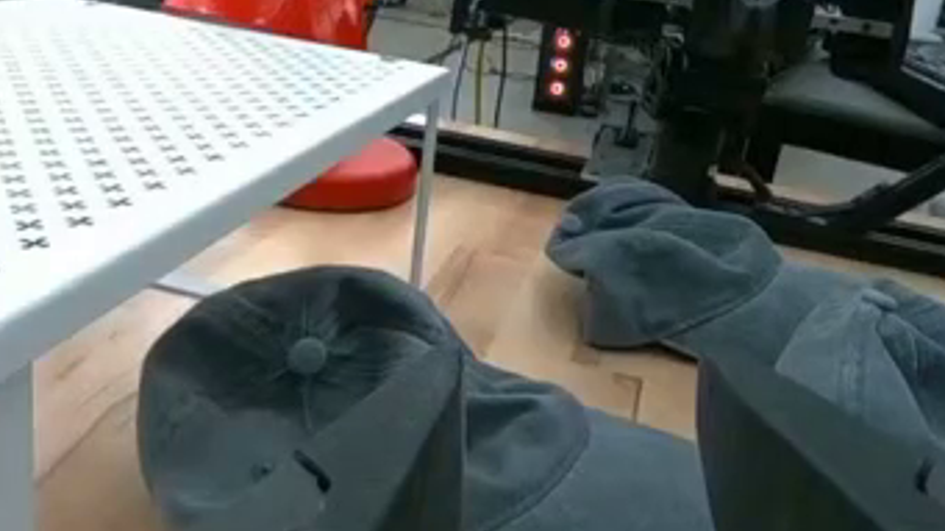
How far must the jaws travel forward to reach the level of the top button at (309, 357)?
1. 16.8 cm
2. 26.4 cm
2
How far left or right of the fingertips is the top button at (309, 357)?
1. right: 9.8 cm
2. left: 9.8 cm
2
